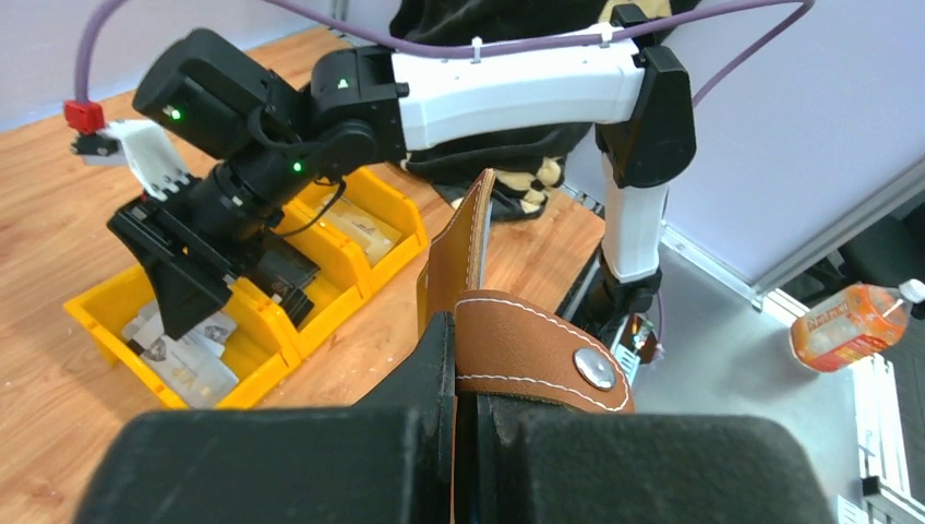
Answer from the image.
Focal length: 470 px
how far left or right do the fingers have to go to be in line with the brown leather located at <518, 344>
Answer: Right: 11 mm.
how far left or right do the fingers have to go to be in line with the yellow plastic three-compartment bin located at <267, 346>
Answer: Left: 224 mm.
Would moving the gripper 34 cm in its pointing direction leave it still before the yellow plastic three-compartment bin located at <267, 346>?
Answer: No.
